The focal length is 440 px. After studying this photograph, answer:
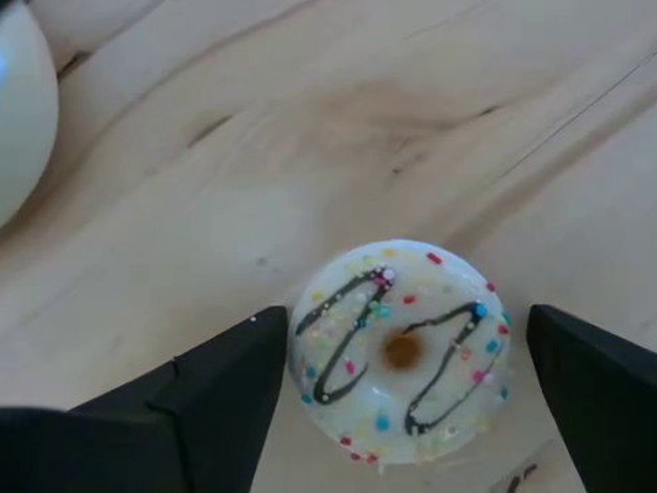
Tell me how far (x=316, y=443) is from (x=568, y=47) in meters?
0.11

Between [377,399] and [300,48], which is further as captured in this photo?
[300,48]

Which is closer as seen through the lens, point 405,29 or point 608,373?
point 608,373

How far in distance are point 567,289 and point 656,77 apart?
56mm

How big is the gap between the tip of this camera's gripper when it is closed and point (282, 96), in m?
0.07

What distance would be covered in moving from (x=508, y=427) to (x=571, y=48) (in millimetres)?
92

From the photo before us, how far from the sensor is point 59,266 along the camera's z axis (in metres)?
0.11

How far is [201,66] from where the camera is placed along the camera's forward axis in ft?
0.36

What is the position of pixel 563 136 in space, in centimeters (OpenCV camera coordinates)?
(5.6, -2.7, 10.1)

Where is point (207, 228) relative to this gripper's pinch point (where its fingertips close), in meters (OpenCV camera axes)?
(-0.049, -0.025, 0.002)

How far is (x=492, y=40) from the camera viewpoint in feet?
0.34

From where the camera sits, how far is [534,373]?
101mm

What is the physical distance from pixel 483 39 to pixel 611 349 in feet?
0.25

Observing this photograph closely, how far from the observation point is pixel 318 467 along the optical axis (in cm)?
10.5

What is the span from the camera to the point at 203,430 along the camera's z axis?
0.07m

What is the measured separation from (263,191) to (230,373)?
0.05m

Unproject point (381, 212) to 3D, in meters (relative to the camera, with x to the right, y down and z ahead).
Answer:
(0.013, -0.008, 0.105)

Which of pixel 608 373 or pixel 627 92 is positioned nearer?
pixel 608 373

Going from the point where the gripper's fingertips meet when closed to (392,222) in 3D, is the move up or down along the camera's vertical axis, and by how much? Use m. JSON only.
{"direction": "up", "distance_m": 0.026}

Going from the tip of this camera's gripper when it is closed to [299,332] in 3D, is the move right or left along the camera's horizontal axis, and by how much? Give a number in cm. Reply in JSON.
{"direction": "left", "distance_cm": 2.7}

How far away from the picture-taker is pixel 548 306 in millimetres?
99

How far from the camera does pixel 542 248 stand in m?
0.10

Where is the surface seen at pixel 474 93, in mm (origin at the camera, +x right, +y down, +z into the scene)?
(35, -37, 104)

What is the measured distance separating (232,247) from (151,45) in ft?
0.17

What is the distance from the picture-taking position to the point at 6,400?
11.3 cm
